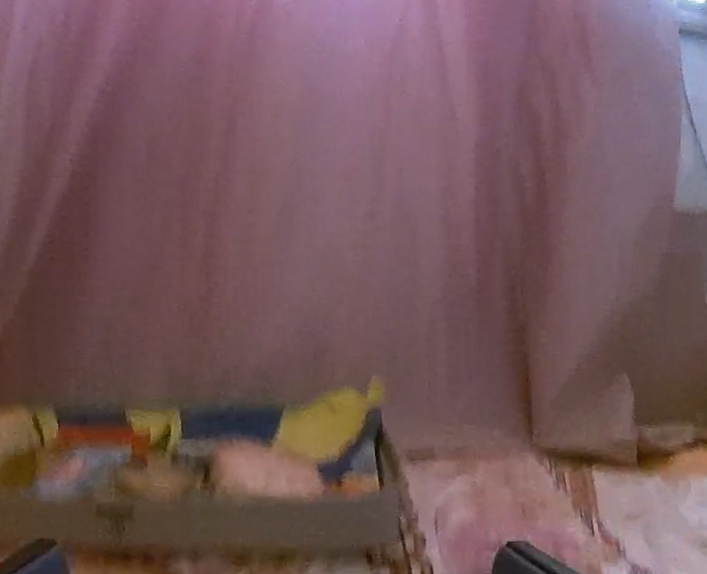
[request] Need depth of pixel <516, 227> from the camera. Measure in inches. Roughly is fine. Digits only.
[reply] 29
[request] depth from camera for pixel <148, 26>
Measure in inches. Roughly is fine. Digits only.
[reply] 26
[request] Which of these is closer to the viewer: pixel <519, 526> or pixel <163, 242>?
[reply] pixel <519, 526>
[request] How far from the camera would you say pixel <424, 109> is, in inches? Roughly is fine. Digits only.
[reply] 26
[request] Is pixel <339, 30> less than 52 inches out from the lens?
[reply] yes
